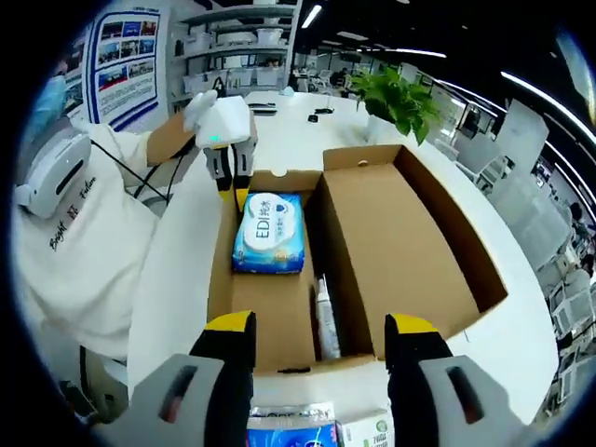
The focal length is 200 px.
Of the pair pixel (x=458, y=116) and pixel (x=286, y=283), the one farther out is pixel (x=458, y=116).
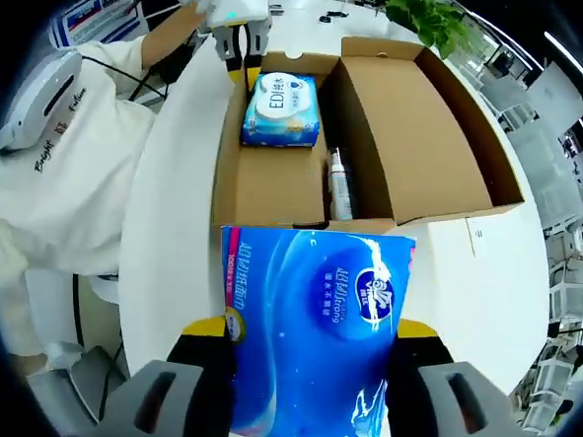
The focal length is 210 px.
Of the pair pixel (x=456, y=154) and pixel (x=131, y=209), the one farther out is pixel (x=131, y=209).
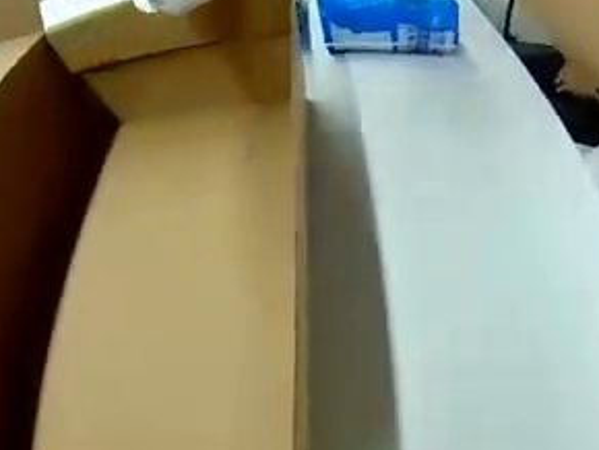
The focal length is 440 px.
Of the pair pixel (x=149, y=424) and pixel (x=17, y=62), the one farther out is pixel (x=17, y=62).
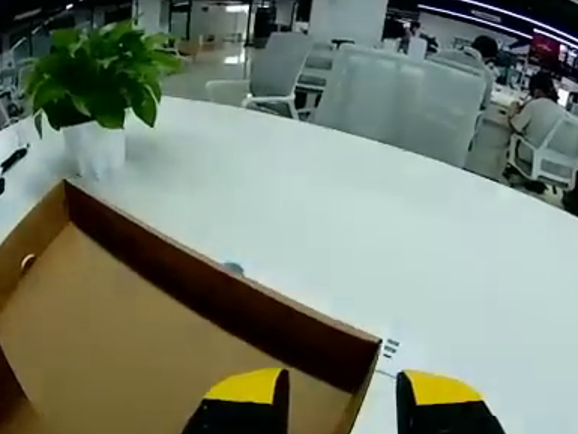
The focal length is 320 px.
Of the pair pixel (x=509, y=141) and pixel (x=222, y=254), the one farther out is pixel (x=509, y=141).
